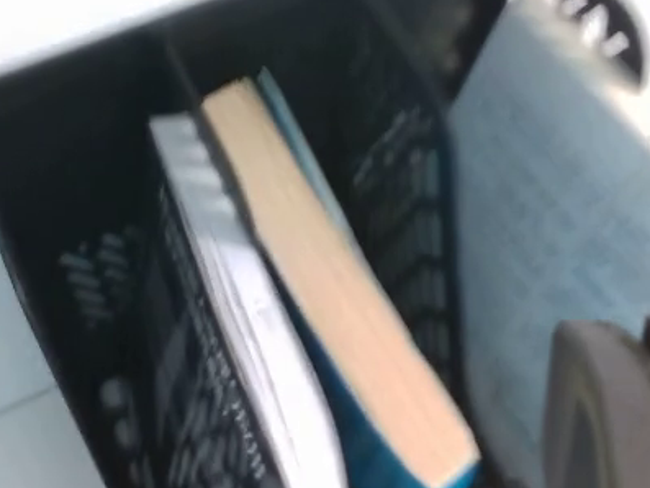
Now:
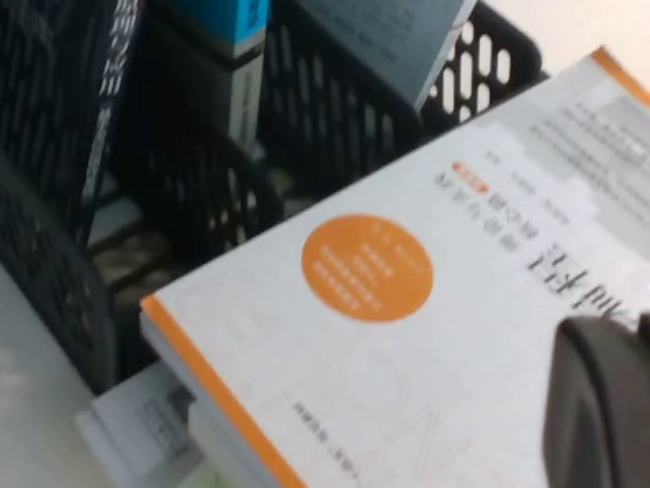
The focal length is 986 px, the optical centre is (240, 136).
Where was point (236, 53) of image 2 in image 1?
out of view
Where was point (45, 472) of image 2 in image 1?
out of view
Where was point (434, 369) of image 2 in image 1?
out of view
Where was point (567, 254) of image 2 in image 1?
out of view
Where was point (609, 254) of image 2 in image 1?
out of view
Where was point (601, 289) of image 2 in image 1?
out of view
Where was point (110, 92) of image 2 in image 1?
out of view
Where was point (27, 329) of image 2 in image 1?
out of view
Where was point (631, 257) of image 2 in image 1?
out of view
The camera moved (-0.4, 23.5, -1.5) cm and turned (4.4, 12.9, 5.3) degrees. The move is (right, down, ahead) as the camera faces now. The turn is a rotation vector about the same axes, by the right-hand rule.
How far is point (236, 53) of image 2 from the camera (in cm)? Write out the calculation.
Same point in image 1: out of view, so can't triangulate
Depth by eye ≈ 41.5 cm
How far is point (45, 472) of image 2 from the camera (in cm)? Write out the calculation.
Same point in image 1: out of view, so can't triangulate
Depth by eye ≈ 43.0 cm
